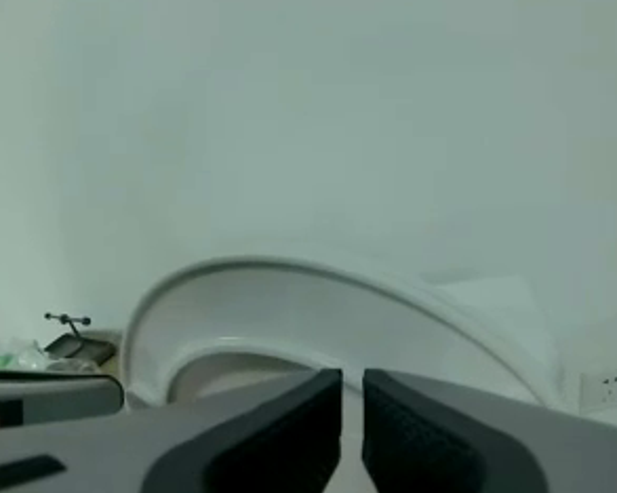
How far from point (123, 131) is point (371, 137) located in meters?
0.40

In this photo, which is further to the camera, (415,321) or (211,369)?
(211,369)

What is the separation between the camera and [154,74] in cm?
40.4

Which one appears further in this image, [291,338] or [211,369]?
[211,369]

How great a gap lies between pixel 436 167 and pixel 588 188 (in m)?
0.17

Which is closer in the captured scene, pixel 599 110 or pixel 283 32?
pixel 599 110

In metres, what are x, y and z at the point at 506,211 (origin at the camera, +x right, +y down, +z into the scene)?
(0.213, -0.034, 0.302)

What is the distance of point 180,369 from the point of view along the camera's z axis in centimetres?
22.3

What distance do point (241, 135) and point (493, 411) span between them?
38.9 centimetres

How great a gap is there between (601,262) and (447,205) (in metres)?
0.20

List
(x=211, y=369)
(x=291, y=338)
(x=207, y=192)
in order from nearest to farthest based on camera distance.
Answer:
(x=291, y=338) < (x=211, y=369) < (x=207, y=192)

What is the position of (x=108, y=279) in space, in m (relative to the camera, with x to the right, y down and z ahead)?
(-0.402, 0.071, 0.601)

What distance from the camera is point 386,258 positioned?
37.2cm

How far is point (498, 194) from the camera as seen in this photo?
0.983 feet

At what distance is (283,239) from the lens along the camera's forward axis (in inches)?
16.49

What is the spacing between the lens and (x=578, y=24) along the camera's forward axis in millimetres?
202

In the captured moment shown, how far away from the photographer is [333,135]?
13.52 inches

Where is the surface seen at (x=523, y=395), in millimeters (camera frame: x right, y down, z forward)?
(102, 76, 130)

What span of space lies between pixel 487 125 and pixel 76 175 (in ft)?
2.24

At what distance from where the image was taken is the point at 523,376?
0.420 ft

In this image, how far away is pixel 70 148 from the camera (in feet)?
1.73

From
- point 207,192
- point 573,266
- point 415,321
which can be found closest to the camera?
point 415,321

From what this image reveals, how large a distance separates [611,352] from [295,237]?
0.46 meters
